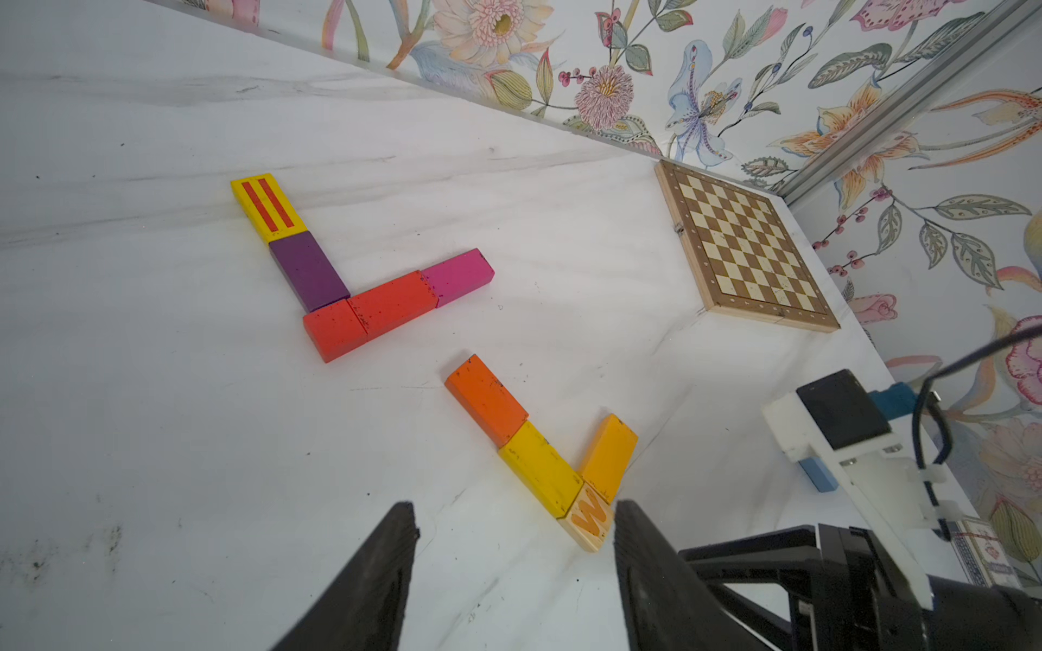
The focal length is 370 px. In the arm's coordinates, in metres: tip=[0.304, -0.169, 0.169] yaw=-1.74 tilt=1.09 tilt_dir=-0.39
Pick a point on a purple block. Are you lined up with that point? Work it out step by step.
Purple block: pixel (309, 272)
Going straight down, the gripper lands at: (417, 550)
Gap right in the picture ≈ -0.100 m
Gap up in the picture ≈ 0.155 m
Picture right, in the arm's axes = (cos(yaw), sin(yaw)) = (cos(-1.74), sin(-1.74)) = (-0.168, -0.986)
Picture up, in the arm's axes = (-sin(yaw), cos(yaw)) = (0.986, -0.168)
Move = gap right × picture right + gap up × picture up = -0.100 × (-0.168, -0.986) + 0.155 × (0.986, -0.168) = (0.170, 0.073) m
New position = tip + move = (0.304, -0.169) + (0.170, 0.073) = (0.474, -0.096) m
Length of the move = √(0.170² + 0.073²) = 0.185 m
Lined up (within 0.02 m)? 0.185 ≥ 0.02, so no
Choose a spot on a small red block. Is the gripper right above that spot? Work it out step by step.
Small red block: pixel (334, 329)
Going straight down, the gripper lands at: (417, 550)
Gap right in the picture ≈ -0.074 m
Gap up in the picture ≈ 0.118 m
Picture right, in the arm's axes = (cos(yaw), sin(yaw)) = (cos(-1.74), sin(-1.74)) = (-0.168, -0.986)
Picture up, in the arm's axes = (-sin(yaw), cos(yaw)) = (0.986, -0.168)
Move = gap right × picture right + gap up × picture up = -0.074 × (-0.168, -0.986) + 0.118 × (0.986, -0.168) = (0.129, 0.053) m
New position = tip + move = (0.304, -0.169) + (0.129, 0.053) = (0.433, -0.116) m
Length of the move = √(0.129² + 0.053²) = 0.139 m
Lined up (within 0.02 m)? 0.139 ≥ 0.02, so no
